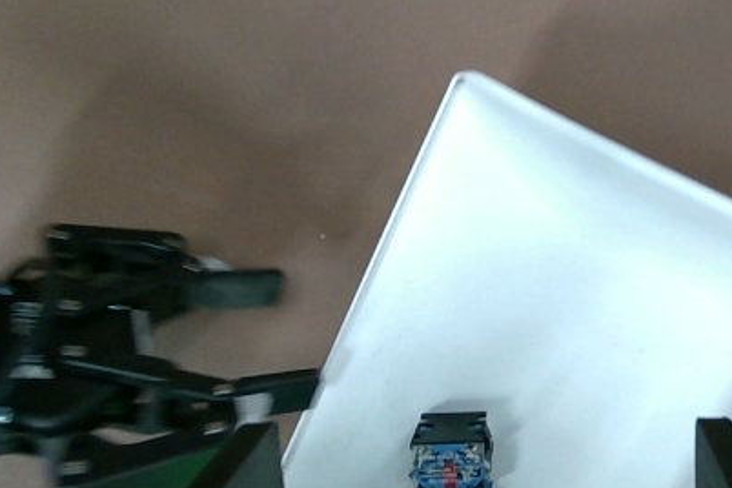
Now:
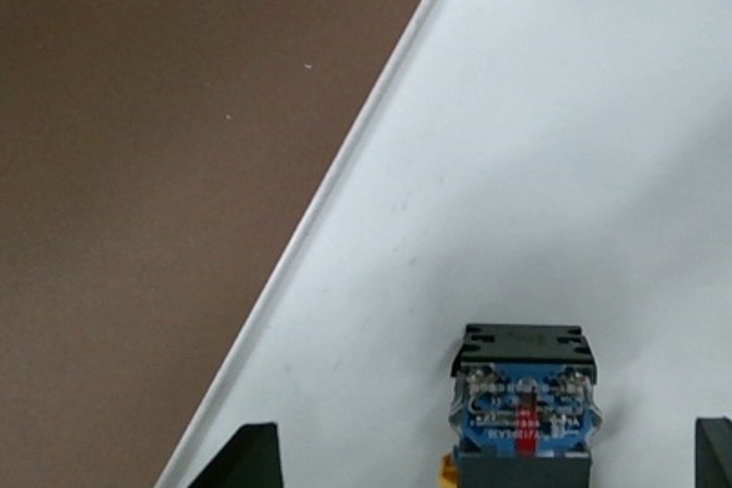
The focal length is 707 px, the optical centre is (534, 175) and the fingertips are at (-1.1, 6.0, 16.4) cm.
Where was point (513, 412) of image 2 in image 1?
[442, 469]
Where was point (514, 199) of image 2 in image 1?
[442, 345]
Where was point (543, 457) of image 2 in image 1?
out of view
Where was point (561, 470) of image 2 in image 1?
out of view
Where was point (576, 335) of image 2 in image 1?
[481, 419]
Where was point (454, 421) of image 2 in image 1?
[411, 476]
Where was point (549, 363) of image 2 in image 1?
[459, 443]
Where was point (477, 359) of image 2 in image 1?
[421, 443]
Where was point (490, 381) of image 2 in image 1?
[428, 454]
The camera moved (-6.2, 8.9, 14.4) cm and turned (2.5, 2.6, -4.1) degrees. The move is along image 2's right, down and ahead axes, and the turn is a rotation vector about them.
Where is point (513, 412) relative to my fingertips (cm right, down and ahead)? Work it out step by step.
Match in image 1: (442, 469)
Lens distortion: small
With the camera's turn undone = (442, 469) rotated by (-2.5, -2.6, 4.1) degrees = (385, 500)
Parallax in x = 385 - 513 = -128 px
Pixels from centre = 385 - 534 = -149 px
Depth = (focal length × move right - pixels from centre × move ahead) / parallax = (707 × (-6.2) - (-149) × 14.4) / (-128) = (-4383.4 - (-2145.6)) / (-128) = -2237.8 / (-128) = 17.5 cm
Right of the camera = (x - centre x) × depth / focal length = (513 - 534) × 17.5 / 707 = -0.5 cm
Down from the camera = (y - centre y) × depth / focal length = (412 - 175) × 17.5 / 707 = 5.9 cm
Offset = (right, down, depth) - fingertips = (-0.5, 5.9, 17.5) - (-1.1, 6.0, 16.4) = (0.6, -0.1, 1.1) cm
Between the fingers? maybe
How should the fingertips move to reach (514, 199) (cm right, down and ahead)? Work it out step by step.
Match in image 1: (442, 345)
Lens distortion: small
With the camera's turn undone = (442, 345) rotated by (-2.5, -2.6, 4.1) degrees = (395, 371)
Parallax in y = 371 - 199 = 172 px
Pixels from centre = 371 - 175 = 196 px
Depth = (focal length × move down - pixels from centre × move ahead) / parallax = (707 × 8.9 - 196 × 14.4) / 172 = (6292.3 - 2822.4) / 172 = 3469.9 / 172 = 20.2 cm
Right of the camera = (x - centre x) × depth / focal length = (514 - 534) × 20.2 / 707 = -0.6 cm
Down from the camera = (y - centre y) × depth / focal length = (199 - 175) × 20.2 / 707 = 0.7 cm
Offset = (right, down, depth) - fingertips = (-0.6, 0.7, 20.2) - (-1.1, 6.0, 16.4) = (0.5, -5.3, 3.8) cm
Between the fingers? no
